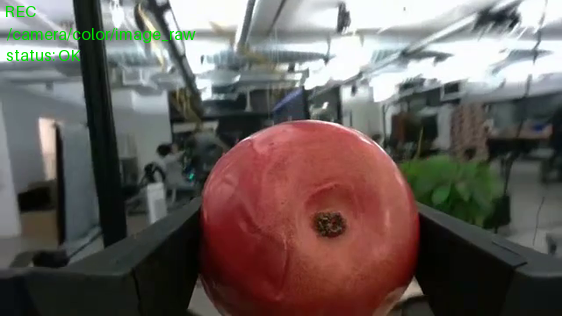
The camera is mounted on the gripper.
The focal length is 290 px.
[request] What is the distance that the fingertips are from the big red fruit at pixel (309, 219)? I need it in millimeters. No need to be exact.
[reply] around 32 millimeters
